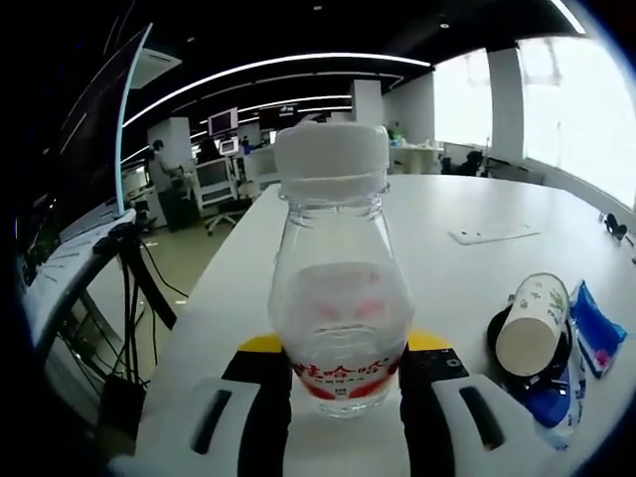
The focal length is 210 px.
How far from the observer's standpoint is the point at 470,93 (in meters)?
2.293

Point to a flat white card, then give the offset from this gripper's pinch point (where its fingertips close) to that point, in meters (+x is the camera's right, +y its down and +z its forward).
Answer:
[484,235], offset (0.298, -0.070, 0.229)

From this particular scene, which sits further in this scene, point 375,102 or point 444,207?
point 375,102

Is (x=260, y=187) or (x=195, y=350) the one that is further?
(x=260, y=187)

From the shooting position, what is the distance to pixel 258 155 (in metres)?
2.090

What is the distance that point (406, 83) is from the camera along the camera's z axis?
13.196ft

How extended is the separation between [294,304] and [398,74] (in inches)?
233.63

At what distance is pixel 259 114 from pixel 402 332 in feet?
11.166

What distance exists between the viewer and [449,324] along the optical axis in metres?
0.190

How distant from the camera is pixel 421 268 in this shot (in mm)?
280

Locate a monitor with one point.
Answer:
(104,139)

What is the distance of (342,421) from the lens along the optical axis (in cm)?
11.7

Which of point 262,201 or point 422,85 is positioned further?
point 422,85

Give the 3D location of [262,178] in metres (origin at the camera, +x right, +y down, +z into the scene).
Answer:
(-0.831, -0.727, 2.125)

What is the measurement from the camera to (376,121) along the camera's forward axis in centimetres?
480.7

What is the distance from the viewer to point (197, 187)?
198.8 cm

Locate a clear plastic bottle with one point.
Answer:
(340, 298)

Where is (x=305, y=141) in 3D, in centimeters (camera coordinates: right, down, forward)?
(-0.9, -2.7, 5.0)

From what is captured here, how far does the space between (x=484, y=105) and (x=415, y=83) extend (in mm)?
2334

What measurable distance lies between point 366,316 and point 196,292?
0.290 metres
